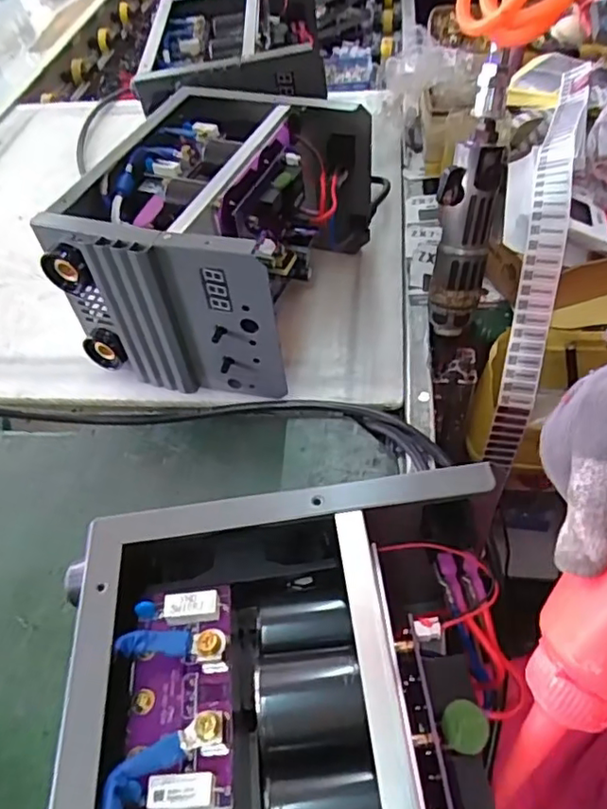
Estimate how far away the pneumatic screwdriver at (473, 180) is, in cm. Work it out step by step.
Opposite edges: (502, 51), (448, 337)
True size parallel to the image plane: about 22.7 cm
Size in pixels = sqrt((502 - 448)^2 + (337 - 51)^2) = 291 px
Focal length: about 600 px
Distance from the camera = focal length * true size / size in pixels = 600 * 22.7 / 291 = 46.8 cm
